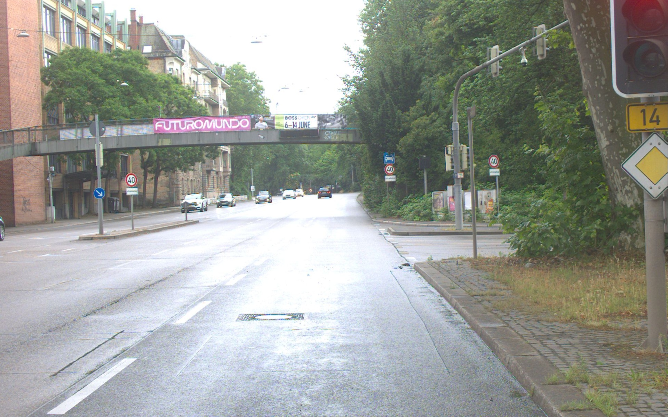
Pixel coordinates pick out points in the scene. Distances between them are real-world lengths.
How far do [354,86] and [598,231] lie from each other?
168ft

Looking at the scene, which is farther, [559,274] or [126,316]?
[559,274]

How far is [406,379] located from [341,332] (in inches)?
129

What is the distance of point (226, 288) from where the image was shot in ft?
63.5

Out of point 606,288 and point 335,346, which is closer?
point 335,346

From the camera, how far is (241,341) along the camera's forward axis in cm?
1225

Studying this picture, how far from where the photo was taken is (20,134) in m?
77.9

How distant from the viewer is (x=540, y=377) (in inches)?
358

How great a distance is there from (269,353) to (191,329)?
2277 mm

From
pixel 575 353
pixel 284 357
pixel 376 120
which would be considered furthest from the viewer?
pixel 376 120

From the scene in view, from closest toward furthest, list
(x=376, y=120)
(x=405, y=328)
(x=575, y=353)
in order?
(x=575, y=353) → (x=405, y=328) → (x=376, y=120)

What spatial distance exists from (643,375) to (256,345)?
4.47 metres

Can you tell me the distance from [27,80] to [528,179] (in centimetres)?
3717

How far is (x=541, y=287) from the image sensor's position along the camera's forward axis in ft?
53.1

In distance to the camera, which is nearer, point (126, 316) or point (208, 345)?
point (208, 345)

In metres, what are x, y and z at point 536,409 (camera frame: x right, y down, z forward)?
(1.45, 1.44, 8.43)

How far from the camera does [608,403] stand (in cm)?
777

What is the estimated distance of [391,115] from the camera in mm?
62806

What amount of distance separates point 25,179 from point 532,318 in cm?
6905

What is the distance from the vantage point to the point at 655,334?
1138 cm

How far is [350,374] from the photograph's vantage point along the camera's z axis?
33.1ft

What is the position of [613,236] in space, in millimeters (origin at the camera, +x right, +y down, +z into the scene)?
(5238, 592, 22191)

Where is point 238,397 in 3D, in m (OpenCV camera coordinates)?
(-0.70, 1.45, 9.02)
